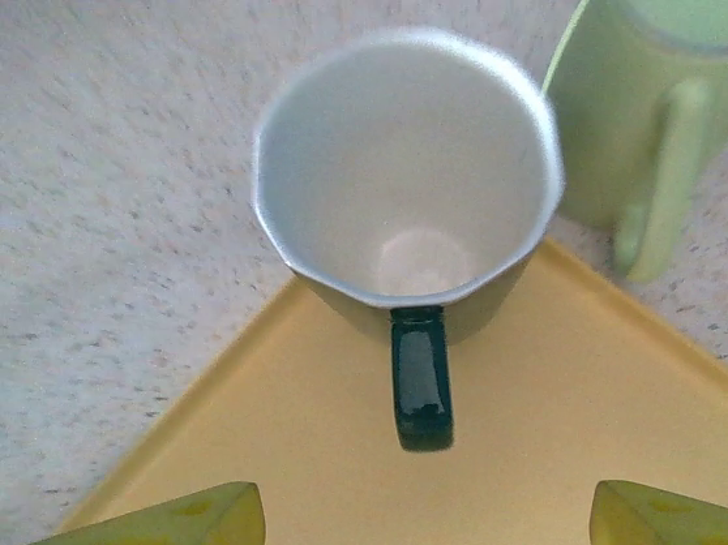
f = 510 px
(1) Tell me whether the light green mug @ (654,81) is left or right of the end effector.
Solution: right
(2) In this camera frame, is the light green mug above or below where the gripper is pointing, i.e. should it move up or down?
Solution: up
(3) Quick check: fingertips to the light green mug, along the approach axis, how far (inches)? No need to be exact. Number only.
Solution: 4
